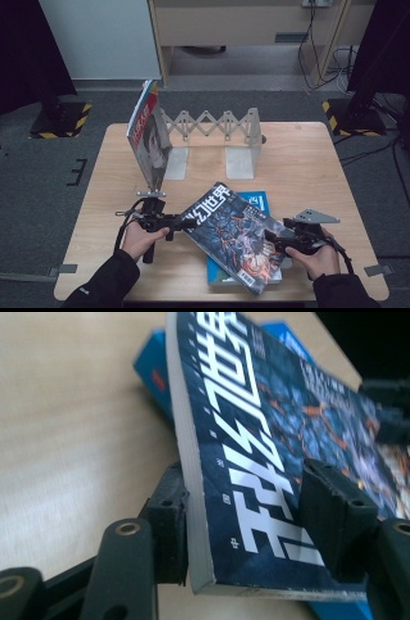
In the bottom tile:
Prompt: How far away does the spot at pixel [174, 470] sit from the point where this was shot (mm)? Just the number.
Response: 98

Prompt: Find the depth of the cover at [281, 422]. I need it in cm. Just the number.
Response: 15.7

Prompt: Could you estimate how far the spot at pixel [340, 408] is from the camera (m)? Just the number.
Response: 0.220

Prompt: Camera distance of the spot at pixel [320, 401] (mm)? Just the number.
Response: 205

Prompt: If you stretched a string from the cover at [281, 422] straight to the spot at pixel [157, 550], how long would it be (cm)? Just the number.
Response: 11.2

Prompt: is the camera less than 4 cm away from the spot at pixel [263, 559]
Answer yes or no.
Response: no

